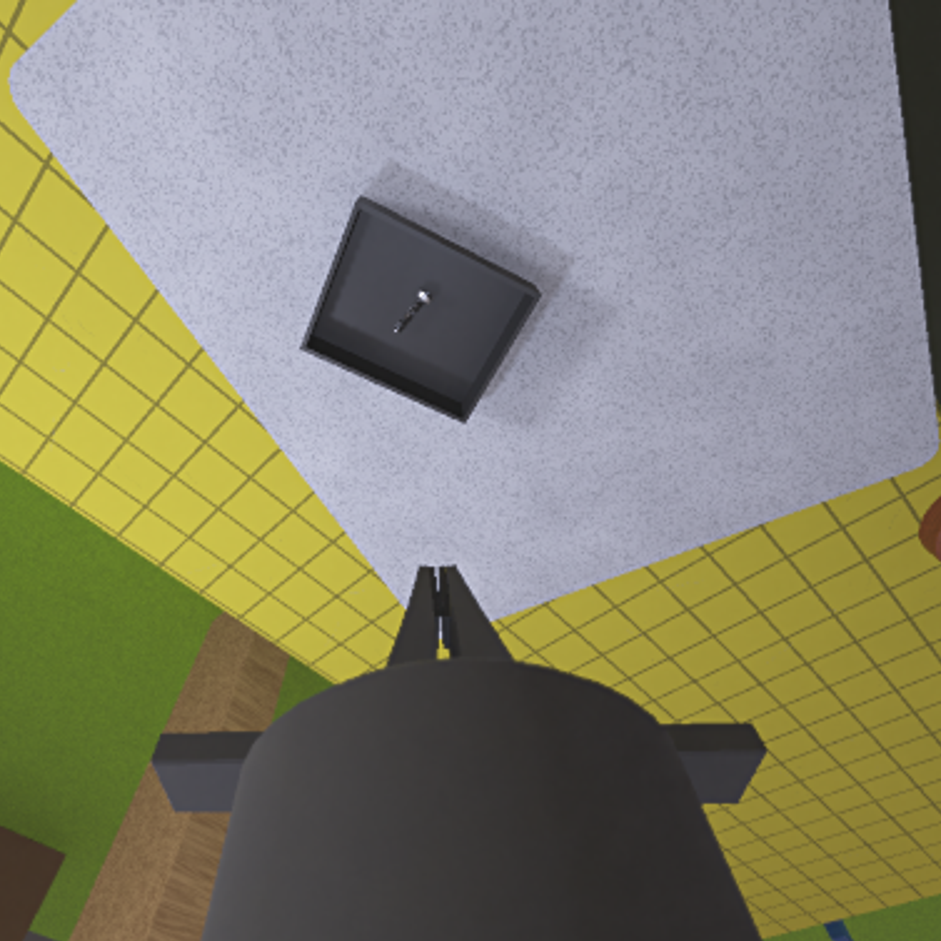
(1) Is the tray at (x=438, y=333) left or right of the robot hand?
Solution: The tray at (x=438, y=333)? right.
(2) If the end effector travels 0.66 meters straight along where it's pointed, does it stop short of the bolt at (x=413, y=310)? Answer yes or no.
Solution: no
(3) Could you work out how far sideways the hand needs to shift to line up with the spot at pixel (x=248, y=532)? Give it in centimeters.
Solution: Around 14.1 centimeters left.
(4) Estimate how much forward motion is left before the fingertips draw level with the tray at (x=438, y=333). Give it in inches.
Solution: 10.9 inches forward.
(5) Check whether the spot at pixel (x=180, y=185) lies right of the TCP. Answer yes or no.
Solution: no
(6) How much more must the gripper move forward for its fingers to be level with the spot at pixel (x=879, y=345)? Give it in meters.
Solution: 0.262 meters ahead.
